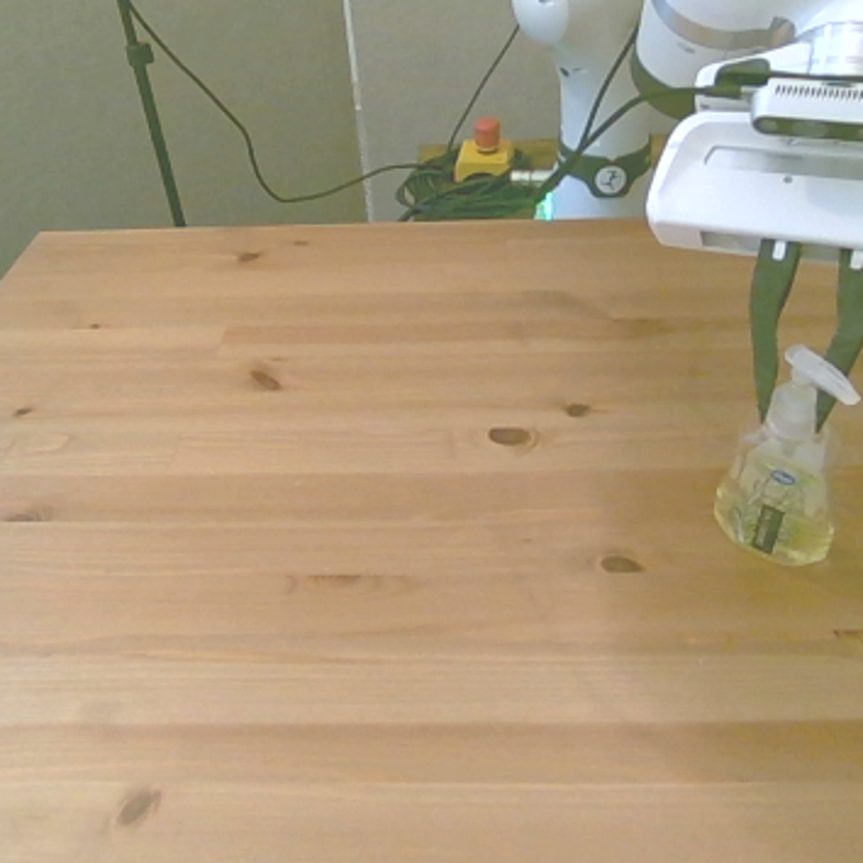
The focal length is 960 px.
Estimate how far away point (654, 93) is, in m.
0.67
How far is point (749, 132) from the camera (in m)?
0.56
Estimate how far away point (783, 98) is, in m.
0.55
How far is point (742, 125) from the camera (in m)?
0.56
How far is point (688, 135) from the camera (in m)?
0.57
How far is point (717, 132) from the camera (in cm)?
56.7
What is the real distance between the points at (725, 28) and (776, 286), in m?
0.17
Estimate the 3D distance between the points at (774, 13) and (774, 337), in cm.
19.7
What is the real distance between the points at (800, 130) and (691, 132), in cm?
6.2
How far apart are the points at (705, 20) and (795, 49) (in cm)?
5.8
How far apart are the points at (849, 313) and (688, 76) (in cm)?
20.6
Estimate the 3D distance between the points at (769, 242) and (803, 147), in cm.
6.0
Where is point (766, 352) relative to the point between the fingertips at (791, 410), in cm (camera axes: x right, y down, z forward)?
-1.1, -3.1, 0.6
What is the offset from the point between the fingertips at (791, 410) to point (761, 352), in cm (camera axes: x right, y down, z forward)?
-1.3, -3.1, 0.7
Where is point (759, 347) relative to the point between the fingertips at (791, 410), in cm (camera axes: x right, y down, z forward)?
-1.4, -3.3, 0.8
